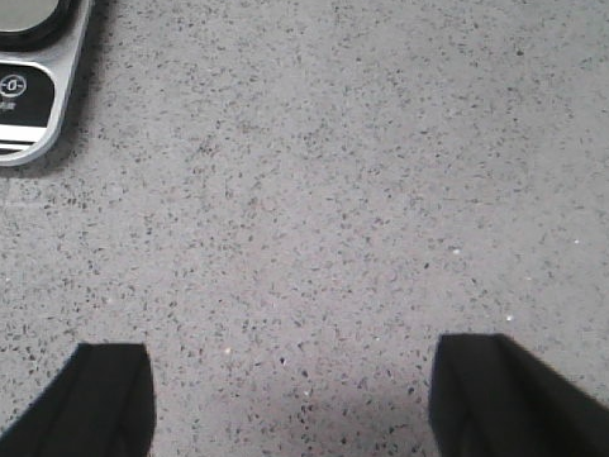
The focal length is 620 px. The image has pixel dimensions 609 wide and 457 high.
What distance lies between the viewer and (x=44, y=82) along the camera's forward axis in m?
0.275

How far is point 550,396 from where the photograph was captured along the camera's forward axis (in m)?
0.086

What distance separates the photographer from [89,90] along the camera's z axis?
11.84 inches

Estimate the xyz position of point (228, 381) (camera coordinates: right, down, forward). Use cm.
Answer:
(-3.0, 6.1, 24.7)

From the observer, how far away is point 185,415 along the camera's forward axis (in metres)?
0.241

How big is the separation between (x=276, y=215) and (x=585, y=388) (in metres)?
0.144

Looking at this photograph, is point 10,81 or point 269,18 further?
point 269,18

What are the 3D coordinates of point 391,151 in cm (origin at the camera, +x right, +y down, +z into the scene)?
(4.2, -3.7, 29.9)

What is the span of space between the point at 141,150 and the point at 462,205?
151 millimetres

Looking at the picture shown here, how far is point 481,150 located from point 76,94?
7.78 inches

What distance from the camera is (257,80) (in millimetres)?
311

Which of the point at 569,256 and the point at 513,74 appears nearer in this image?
the point at 569,256

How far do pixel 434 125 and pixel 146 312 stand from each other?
16.2 centimetres

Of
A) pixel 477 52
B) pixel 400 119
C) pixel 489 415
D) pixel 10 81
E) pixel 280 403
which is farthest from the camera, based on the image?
pixel 477 52

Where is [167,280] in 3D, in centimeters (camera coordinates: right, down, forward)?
(-5.8, 2.2, 26.3)

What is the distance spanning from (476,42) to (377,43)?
52 mm

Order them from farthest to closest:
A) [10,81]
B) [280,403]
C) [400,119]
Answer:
[400,119] > [10,81] > [280,403]

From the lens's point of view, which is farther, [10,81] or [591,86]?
[591,86]

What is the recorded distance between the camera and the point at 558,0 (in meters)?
0.348

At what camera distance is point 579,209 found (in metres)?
0.292

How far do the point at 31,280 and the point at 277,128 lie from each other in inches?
5.13

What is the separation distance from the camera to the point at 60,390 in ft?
0.300

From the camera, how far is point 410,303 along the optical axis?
10.50 inches
